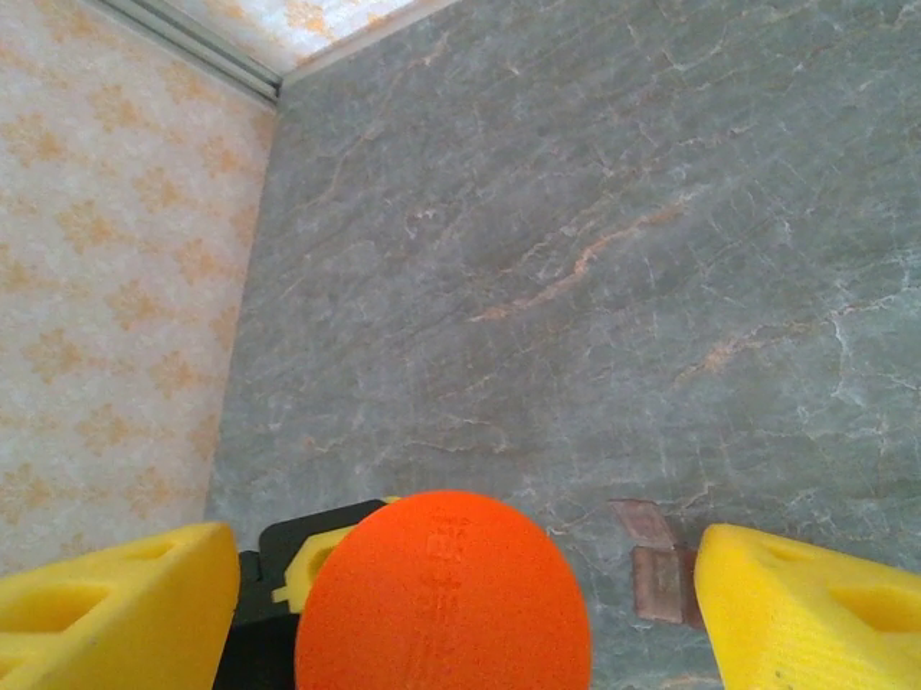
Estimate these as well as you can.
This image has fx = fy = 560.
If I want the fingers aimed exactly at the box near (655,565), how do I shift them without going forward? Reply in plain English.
10.2 cm to the right and 17.0 cm down to line up with the box near (655,565).

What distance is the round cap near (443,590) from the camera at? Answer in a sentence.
It's about 9.9 cm away.

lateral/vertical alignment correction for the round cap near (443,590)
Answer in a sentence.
That's 0.4 cm to the left and 1.0 cm down.

